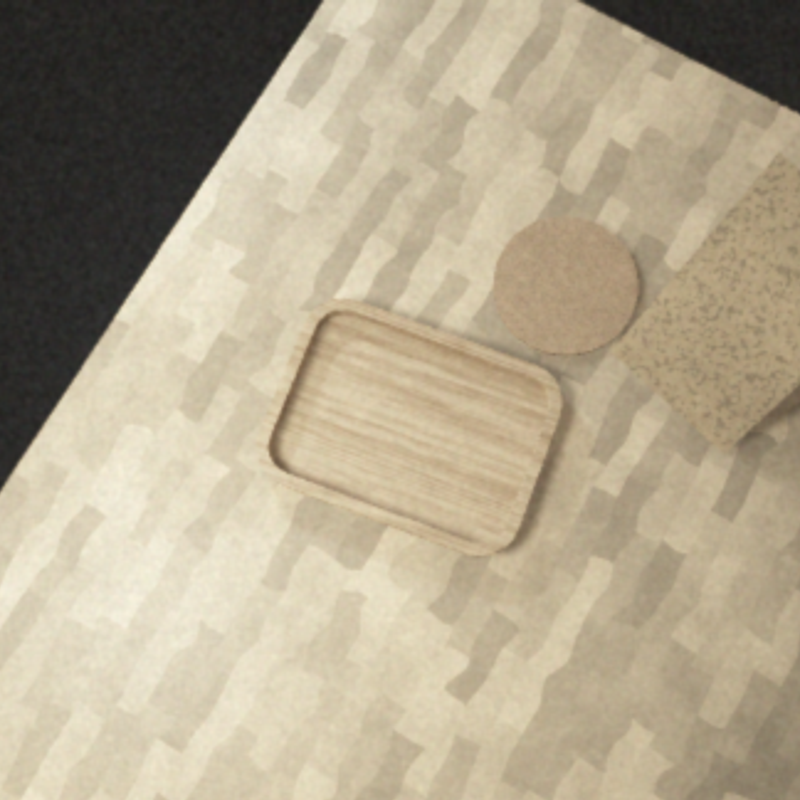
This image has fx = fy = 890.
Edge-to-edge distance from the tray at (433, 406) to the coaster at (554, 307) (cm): 1.4
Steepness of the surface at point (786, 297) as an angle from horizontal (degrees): 48
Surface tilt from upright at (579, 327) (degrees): 90
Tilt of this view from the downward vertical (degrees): 14
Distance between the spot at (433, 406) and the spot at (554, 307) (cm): 10.6
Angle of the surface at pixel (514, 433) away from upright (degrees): 90
